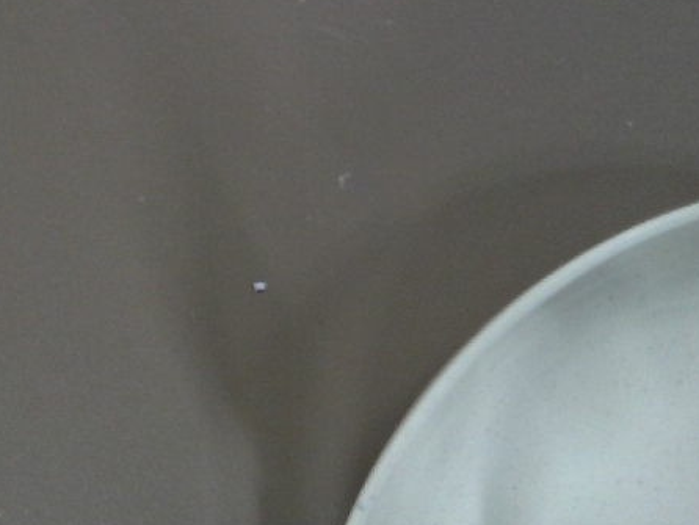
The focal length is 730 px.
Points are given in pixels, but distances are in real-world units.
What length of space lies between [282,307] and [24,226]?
5.6cm

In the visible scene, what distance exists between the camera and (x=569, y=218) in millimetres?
169

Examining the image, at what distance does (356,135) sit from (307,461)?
0.074 meters

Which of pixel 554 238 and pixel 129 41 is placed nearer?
pixel 129 41

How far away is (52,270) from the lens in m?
0.149

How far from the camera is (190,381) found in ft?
0.519

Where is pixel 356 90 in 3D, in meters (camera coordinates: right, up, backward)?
(0.002, 0.037, -0.156)

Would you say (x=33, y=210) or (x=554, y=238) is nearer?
(x=33, y=210)

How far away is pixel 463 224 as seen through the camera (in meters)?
0.164

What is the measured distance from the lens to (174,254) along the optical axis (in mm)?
154

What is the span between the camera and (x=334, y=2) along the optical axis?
0.499 feet

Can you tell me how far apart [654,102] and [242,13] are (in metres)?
0.095

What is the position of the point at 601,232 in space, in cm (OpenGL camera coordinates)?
(5.8, 0.7, -17.1)

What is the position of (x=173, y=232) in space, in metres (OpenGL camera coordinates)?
(-0.037, 0.006, -0.153)

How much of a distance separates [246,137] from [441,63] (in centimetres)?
4.5

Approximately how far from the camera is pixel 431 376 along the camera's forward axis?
6.61 inches

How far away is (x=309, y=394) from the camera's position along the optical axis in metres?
0.163

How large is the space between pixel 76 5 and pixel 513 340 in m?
0.114

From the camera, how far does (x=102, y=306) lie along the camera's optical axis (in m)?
0.152
